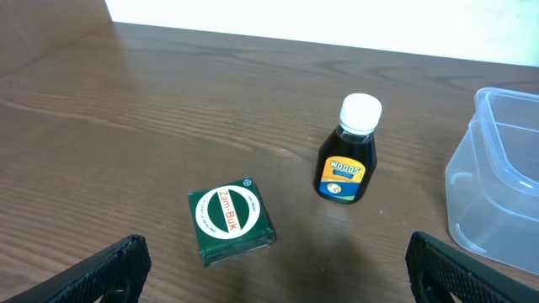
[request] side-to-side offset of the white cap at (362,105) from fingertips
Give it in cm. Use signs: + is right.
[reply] 7
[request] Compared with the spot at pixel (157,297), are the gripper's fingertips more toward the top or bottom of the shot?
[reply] top
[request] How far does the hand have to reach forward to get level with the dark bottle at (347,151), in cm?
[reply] 14
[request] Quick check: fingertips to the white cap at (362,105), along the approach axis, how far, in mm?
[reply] 139
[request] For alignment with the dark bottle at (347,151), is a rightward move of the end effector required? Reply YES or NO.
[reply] YES
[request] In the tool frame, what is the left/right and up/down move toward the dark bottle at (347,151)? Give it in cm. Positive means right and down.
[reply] (7, 3)
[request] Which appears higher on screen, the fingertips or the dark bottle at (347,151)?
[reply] the dark bottle at (347,151)
